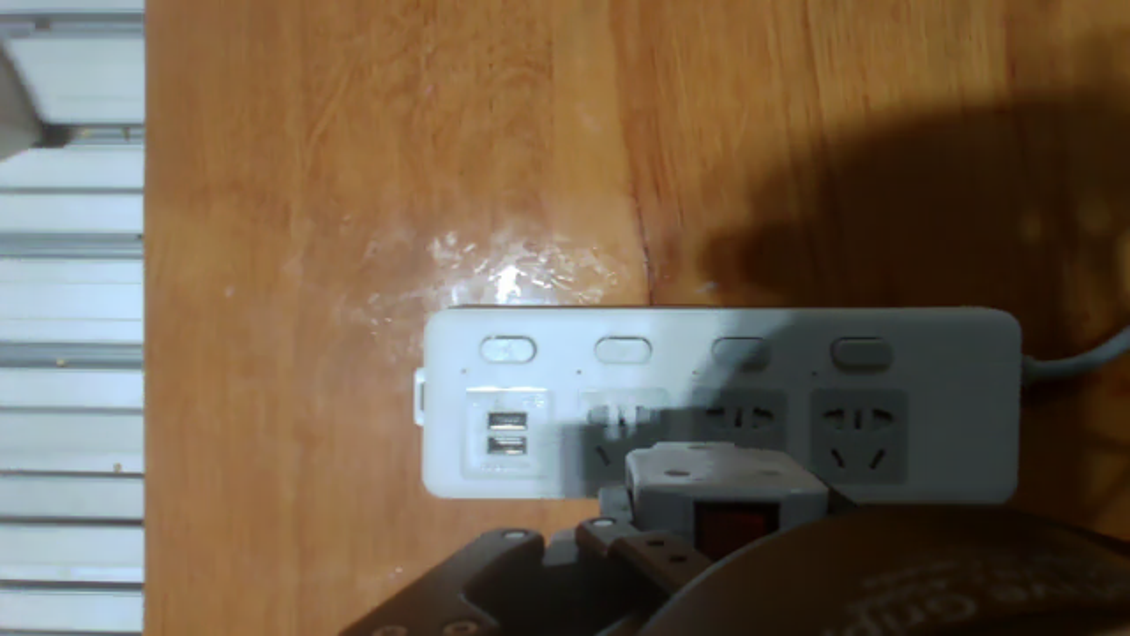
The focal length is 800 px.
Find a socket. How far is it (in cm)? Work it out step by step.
Pixel: (860, 416)
Edge pixels: (811, 436), (906, 436)
Apparent span = 906 - 811 = 95 px
True span ≈ 3.4 cm
Distance = focal length · true span / apparent span = 800 · 3.4 / 95 = 28.6 cm
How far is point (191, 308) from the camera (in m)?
0.33
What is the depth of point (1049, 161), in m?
0.31
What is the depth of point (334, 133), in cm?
32.2
